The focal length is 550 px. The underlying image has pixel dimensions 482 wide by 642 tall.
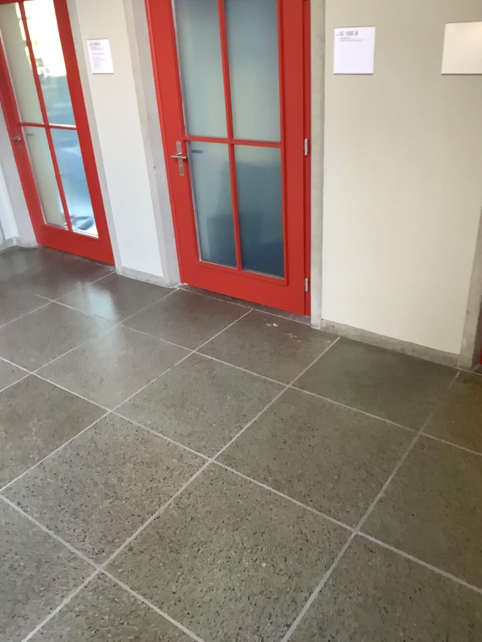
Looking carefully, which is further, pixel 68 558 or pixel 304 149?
pixel 304 149

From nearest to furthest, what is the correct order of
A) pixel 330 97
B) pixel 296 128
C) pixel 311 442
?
pixel 311 442
pixel 330 97
pixel 296 128

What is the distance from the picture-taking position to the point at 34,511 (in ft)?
7.73

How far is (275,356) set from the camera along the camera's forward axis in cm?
330

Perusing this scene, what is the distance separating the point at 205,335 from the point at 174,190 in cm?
108

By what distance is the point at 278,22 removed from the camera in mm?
2919

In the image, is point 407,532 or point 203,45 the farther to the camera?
point 203,45

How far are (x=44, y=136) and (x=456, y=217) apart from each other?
333 cm

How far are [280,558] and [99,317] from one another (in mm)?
2312

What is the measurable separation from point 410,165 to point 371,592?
6.43 ft

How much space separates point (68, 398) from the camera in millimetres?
3056

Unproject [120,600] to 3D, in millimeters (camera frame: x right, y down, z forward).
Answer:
(-432, 998, 1988)

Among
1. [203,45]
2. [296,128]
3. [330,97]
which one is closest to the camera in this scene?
[330,97]

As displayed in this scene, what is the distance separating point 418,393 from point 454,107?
1.41 meters

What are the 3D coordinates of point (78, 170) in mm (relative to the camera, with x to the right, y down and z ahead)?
(-1300, -1208, 4424)

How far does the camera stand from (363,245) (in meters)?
3.13

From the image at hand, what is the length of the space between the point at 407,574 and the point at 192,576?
78 centimetres

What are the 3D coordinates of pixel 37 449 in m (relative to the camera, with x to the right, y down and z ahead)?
(-0.99, 0.63, 2.70)

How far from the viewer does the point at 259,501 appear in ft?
7.67

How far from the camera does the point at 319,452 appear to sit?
257cm

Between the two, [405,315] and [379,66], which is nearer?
[379,66]

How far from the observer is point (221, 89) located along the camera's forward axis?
4.38 meters

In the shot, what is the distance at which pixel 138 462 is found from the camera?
2584 mm
